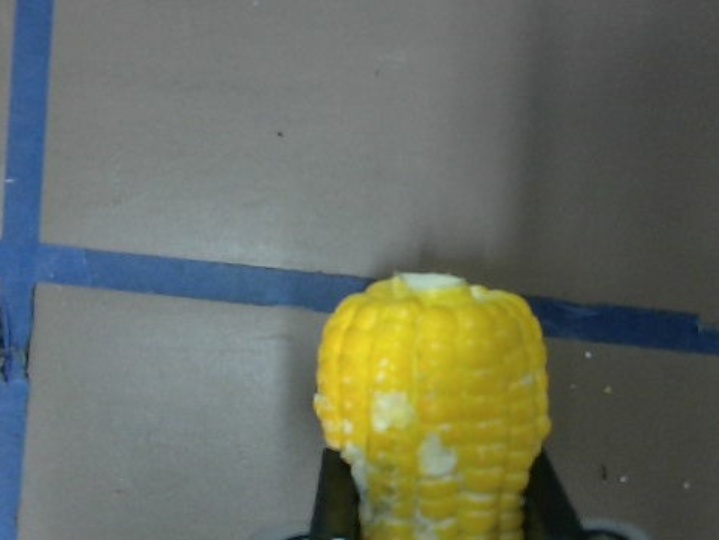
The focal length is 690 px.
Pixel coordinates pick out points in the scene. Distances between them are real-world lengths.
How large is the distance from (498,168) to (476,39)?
0.035m

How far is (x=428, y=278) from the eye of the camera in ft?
0.499

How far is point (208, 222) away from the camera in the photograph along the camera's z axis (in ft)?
0.635

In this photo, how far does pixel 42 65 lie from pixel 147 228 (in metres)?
0.054

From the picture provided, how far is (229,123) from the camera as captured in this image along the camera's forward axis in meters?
0.190

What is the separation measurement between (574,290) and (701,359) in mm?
39

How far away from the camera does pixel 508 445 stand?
0.140 metres

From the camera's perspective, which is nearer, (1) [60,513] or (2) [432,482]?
(2) [432,482]

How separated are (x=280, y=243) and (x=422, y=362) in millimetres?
70

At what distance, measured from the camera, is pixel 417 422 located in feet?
0.453

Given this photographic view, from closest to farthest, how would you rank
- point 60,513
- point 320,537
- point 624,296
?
point 320,537, point 624,296, point 60,513

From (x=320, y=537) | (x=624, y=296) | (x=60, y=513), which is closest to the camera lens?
(x=320, y=537)

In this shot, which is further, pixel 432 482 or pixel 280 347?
pixel 280 347

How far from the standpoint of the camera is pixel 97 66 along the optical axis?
192 millimetres

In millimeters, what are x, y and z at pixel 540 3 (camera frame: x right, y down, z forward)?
(48, -71, 180)

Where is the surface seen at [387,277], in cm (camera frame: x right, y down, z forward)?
(0.8, 0.2, 19.1)

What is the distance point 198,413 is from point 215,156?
0.073 meters

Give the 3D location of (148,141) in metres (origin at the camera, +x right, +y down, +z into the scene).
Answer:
(-0.059, -0.036, 0.193)

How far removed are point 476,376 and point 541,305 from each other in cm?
5.7

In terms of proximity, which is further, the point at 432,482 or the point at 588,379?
the point at 588,379

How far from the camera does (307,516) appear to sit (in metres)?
0.201

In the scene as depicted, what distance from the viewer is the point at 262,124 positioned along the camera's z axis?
7.46 inches

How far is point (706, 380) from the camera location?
0.609 feet
